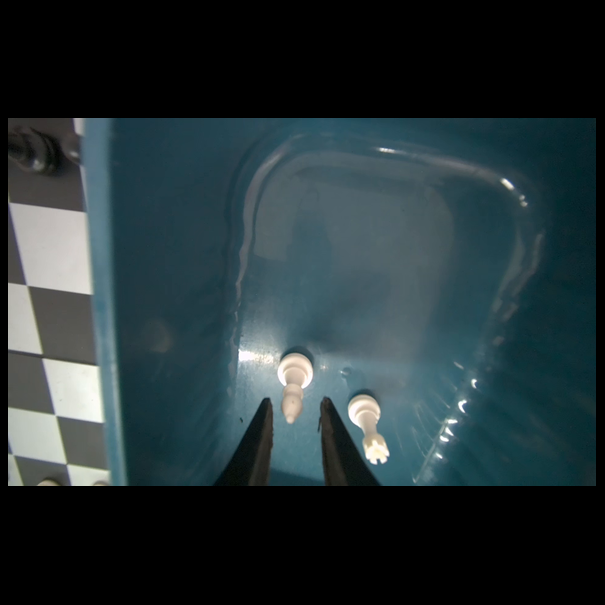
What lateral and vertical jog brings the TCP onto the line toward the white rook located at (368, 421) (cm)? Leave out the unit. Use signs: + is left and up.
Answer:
-4.1, -2.0
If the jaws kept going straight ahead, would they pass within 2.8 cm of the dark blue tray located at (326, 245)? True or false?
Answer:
false
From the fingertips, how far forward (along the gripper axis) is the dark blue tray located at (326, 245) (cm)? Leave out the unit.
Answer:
3.9
